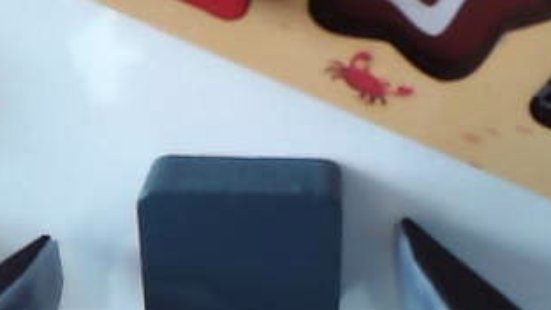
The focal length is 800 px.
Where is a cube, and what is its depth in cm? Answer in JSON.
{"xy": [240, 233], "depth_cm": 12.1}
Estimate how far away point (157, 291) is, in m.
0.13
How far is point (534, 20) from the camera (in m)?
0.10
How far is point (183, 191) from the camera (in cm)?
11.9
